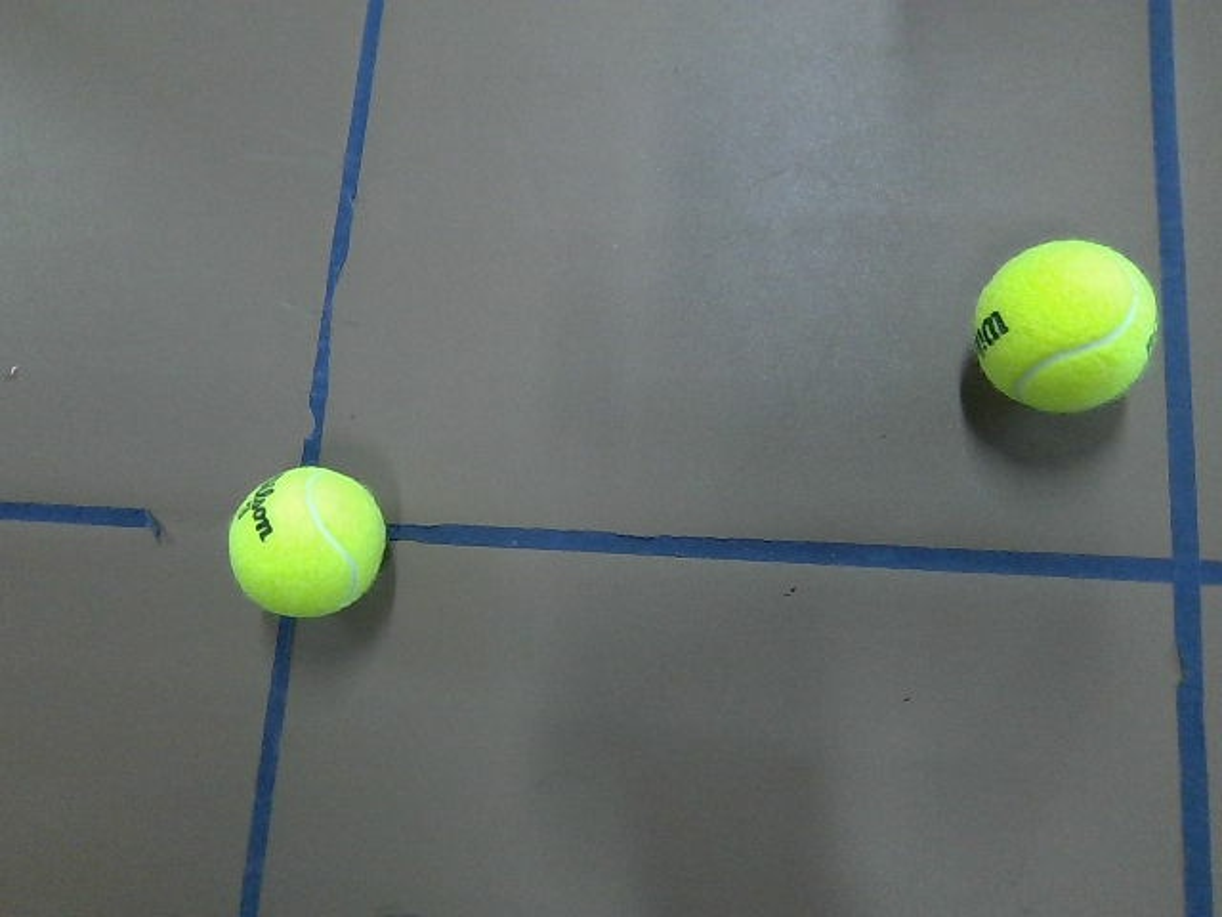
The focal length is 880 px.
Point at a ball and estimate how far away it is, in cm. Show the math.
Position in the image: (1066, 314)
Edge pixels: (1065, 241), (1065, 411)
Size in the image = 411 − 241 = 170 px
Physical size ≈ 6.6 cm
Depth = focal length × physical size / size in the image = 880 × 6.6 / 170 = 34.2 cm
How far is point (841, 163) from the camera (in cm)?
42.6
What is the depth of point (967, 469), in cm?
38.8
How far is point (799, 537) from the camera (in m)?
0.40
